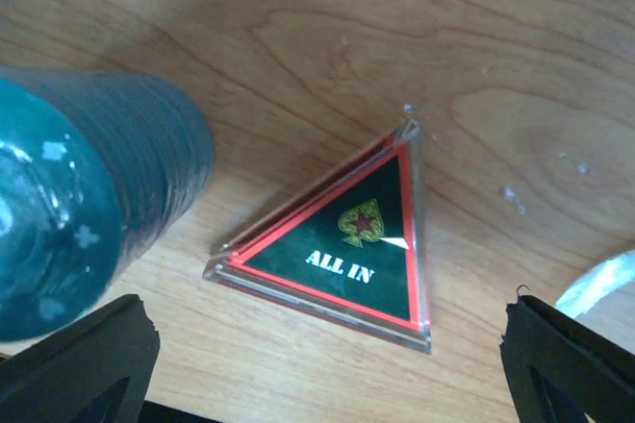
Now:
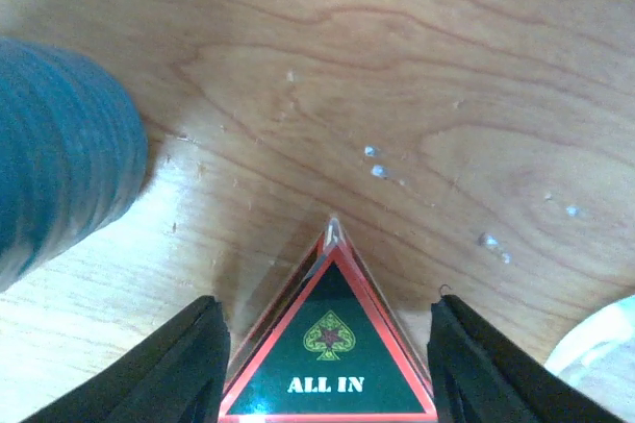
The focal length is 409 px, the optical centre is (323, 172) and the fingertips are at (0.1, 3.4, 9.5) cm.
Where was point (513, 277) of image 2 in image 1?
[528, 227]
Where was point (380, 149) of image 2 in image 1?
[417, 107]
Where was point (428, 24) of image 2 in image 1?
out of view
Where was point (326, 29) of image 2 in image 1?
[377, 1]
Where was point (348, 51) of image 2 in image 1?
[395, 20]
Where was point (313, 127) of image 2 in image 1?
[361, 85]
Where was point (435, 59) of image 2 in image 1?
[469, 30]
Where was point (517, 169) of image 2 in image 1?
[536, 129]
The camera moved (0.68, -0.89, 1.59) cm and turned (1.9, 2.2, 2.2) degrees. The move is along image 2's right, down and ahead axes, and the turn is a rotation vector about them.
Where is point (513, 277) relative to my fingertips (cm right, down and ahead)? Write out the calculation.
In image 1: (528, 227)
Lens distortion: small
Corrected for the turn = (528, 227) rotated by (-1.9, -2.2, -2.2) degrees = (512, 232)
Shift in y = 232 - 277 = -45 px
Pixels from centre = 232 - 172 = 60 px
Depth = (focal length × move down - pixels from centre × move ahead) / shift = (409 × (-0.89) - 60 × 1.59) / (-45) = (-364.01 - 95.4) / (-45) = -459.41 / (-45) = 10.2 cm
Right of the camera = (x - centre x) × depth / focal length = (513 - 323) × 10.2 / 409 = 4.7 cm
Down from the camera = (y - centre y) × depth / focal length = (277 - 172) × 10.2 / 409 = 2.6 cm
Offset = (right, down, depth) - fingertips = (4.7, 2.6, 10.2) - (0.1, 3.4, 9.5) = (4.6, -0.8, 0.7) cm
Would the fingertips close on that exact spot? maybe
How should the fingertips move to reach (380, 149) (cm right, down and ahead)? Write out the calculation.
In image 1: (417, 107)
Lens distortion: small
Corrected for the turn = (417, 107) rotated by (-1.9, -2.2, -2.2) degrees = (398, 118)
Shift in y = 118 - 149 = -31 px
Pixels from centre = 118 - 172 = -54 px
Depth = (focal length × move down - pixels from centre × move ahead) / shift = (409 × (-0.89) - (-54) × 1.59) / (-31) = (-364.01 - (-85.86)) / (-31) = -278.15 / (-31) = 9.0 cm
Right of the camera = (x - centre x) × depth / focal length = (380 - 323) × 9.0 / 409 = 1.3 cm
Down from the camera = (y - centre y) × depth / focal length = (149 - 172) × 9.0 / 409 = -0.5 cm
Offset = (right, down, depth) - fingertips = (1.3, -0.5, 9.0) - (0.1, 3.4, 9.5) = (1.2, -3.9, -0.5) cm
Would the fingertips close on that exact spot? no
